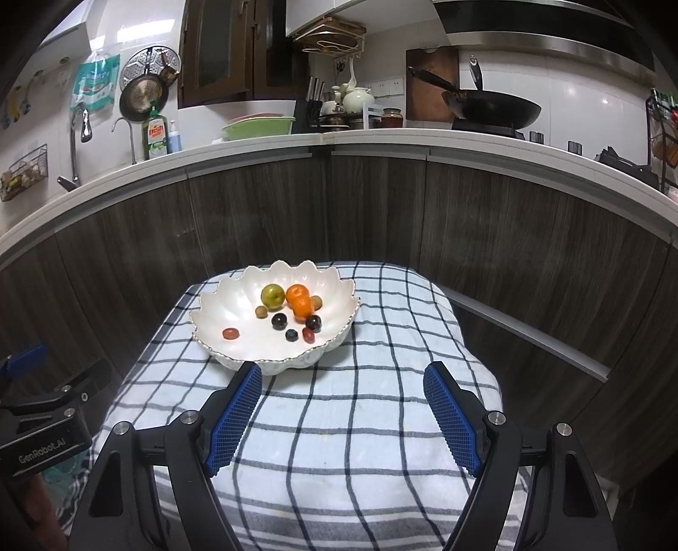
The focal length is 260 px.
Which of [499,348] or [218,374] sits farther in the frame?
[499,348]

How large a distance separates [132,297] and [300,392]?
55.0cm

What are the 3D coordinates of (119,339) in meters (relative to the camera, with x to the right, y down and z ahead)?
(-0.623, 0.132, 0.526)

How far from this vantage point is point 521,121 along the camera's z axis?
471 millimetres

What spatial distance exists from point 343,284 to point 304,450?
29.4 centimetres

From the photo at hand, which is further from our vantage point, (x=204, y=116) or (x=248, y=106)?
(x=248, y=106)

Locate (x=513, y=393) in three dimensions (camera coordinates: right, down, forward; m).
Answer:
(0.463, 0.272, 0.555)

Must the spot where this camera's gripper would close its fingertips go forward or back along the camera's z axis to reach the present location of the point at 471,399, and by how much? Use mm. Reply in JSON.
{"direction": "back", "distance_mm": 48}

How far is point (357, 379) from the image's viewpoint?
352mm

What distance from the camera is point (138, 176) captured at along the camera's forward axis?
0.424m

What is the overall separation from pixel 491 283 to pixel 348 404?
430mm

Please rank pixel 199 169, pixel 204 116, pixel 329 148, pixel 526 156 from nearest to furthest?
pixel 526 156
pixel 199 169
pixel 329 148
pixel 204 116

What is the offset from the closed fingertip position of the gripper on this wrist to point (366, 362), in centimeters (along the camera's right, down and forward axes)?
(3.5, 6.8, 25.2)

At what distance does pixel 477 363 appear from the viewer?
0.357 meters

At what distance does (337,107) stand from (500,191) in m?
1.046

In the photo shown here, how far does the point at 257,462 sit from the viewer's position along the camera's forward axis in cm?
24.1

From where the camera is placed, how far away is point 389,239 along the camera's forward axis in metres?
0.721

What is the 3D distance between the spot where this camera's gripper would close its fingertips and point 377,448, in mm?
195

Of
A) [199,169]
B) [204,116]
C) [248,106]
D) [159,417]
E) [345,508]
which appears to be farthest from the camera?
[248,106]

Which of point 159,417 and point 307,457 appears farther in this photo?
point 159,417

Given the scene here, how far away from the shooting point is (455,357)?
1.198 feet

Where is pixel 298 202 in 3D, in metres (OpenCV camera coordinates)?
(-0.140, -0.286, 0.795)

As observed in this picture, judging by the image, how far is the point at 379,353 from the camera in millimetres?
394

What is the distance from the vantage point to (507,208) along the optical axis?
436mm

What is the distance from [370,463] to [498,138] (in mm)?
558

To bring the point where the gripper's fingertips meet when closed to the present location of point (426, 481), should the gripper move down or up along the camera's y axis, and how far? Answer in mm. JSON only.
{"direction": "down", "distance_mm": 158}

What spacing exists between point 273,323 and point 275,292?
0.065 metres
